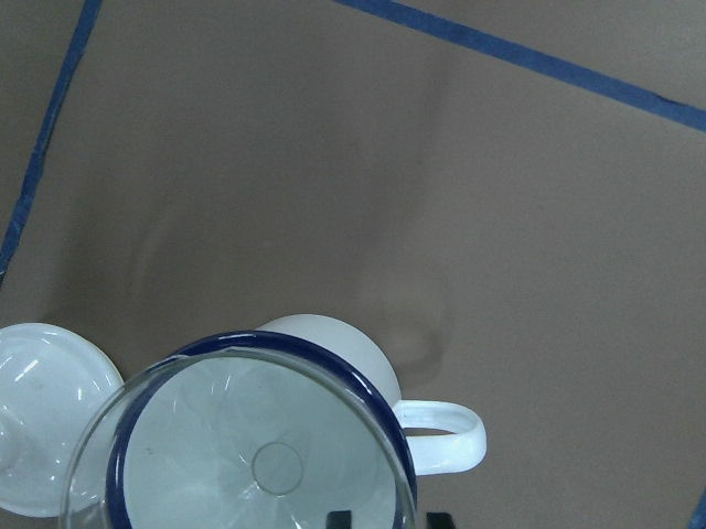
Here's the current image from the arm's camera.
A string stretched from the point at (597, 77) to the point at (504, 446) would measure 192 mm.
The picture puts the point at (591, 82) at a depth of 253 mm.
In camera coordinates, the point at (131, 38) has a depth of 279 mm.
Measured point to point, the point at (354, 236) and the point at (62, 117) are 178 mm apart.
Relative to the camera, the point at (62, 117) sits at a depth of 286 mm.
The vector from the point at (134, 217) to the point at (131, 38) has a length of 98 mm.
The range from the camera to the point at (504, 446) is 265 mm.
